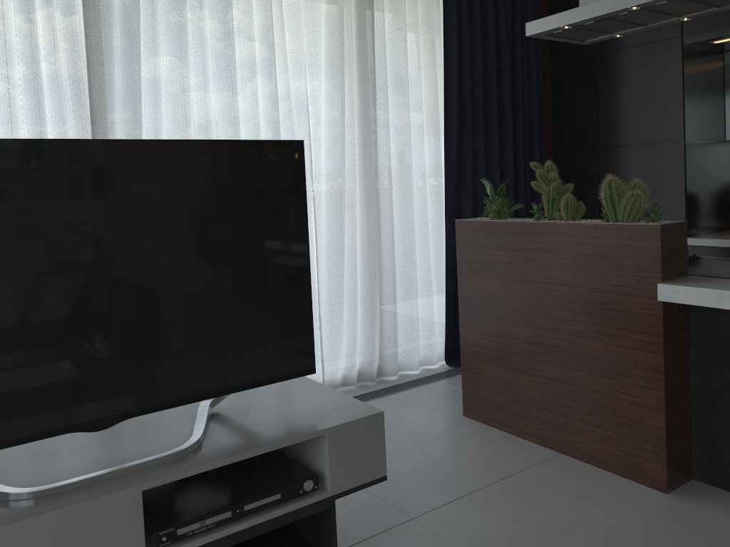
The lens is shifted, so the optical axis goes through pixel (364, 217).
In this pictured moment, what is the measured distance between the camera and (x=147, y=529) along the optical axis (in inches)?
59.0

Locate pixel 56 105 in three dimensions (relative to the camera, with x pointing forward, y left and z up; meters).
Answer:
(2.70, 1.32, 0.48)

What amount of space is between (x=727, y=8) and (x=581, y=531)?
2099 millimetres

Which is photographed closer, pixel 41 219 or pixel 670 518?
pixel 41 219

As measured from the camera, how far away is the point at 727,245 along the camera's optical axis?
3447 millimetres

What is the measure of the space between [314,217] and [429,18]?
1.45 meters

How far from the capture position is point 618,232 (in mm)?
2328

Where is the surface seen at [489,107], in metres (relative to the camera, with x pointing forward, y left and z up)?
(4.12, -0.81, 0.72)

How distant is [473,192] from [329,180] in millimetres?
1014

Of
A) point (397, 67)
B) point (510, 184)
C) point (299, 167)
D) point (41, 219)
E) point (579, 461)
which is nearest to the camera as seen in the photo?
point (41, 219)

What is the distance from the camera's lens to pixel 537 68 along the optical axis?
14.5 ft

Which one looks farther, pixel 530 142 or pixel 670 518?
pixel 530 142

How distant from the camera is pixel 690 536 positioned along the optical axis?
6.48 ft

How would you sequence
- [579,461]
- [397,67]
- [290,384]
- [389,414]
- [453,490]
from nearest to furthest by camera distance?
[290,384] → [453,490] → [579,461] → [389,414] → [397,67]

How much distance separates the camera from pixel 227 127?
3120 millimetres

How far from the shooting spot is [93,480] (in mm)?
1423

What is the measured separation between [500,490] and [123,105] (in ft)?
7.43

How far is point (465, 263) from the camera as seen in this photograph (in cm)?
300

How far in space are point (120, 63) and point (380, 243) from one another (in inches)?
66.9

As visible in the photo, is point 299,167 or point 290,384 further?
point 290,384

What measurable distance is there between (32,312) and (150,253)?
11.7 inches

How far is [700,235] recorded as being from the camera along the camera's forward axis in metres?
3.75

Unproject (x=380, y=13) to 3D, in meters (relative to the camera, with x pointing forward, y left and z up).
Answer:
(3.66, -0.09, 1.19)
